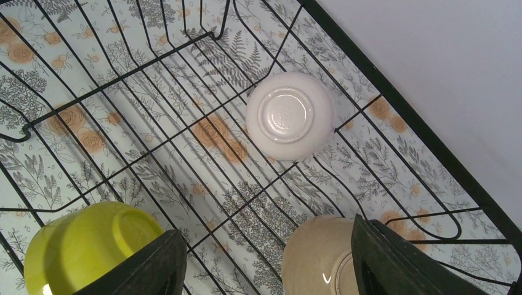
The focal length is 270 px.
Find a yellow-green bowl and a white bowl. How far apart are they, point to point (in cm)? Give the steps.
Yellow-green bowl: at (93, 238), depth: about 18.5 cm
White bowl: at (290, 110), depth: about 28.2 cm
Offset across the image: about 18.2 cm
Depth offset = 28.2 - 18.5 = 9.7 cm
Total distance = sqrt(offset across the image^2 + depth offset^2) = sqrt(18.2^2 + 9.7^2) = 20.6 cm
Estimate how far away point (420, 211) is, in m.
0.381
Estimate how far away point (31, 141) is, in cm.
30.0
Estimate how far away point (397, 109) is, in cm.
24.2
